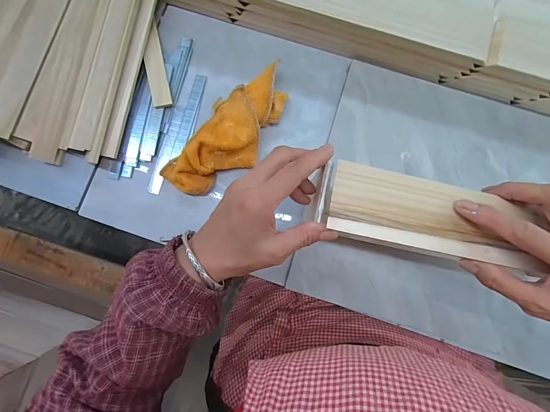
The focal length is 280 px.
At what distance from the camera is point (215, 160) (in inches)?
12.80

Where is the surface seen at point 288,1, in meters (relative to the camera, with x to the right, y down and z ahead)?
(0.014, -0.226, 0.311)

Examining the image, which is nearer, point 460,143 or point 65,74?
point 65,74

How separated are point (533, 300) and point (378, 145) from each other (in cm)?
21.4

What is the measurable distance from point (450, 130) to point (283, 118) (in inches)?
8.34

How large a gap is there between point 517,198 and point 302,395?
225mm

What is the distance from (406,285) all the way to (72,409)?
33.3 cm

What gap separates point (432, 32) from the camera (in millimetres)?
317

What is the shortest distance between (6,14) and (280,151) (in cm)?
33.1

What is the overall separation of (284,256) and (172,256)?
8.9 centimetres

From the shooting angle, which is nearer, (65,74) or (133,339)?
(133,339)

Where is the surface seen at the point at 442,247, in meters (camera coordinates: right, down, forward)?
(0.137, 0.034, 0.231)

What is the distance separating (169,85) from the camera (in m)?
0.348

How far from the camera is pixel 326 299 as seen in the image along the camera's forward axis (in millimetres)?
333

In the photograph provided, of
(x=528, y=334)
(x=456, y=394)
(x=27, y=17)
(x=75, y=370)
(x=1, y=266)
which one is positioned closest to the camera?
(x=456, y=394)

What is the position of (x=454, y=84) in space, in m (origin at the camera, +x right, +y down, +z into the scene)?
(0.230, -0.156, 0.360)

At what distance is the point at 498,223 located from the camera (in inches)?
8.36

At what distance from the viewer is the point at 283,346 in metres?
0.324

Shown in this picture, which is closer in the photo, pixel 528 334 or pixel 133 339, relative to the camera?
pixel 133 339

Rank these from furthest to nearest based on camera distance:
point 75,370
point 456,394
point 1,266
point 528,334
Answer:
point 1,266 > point 528,334 > point 75,370 > point 456,394

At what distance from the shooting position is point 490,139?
0.360 meters

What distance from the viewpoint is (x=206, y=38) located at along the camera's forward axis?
365 mm

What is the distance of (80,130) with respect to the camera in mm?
320
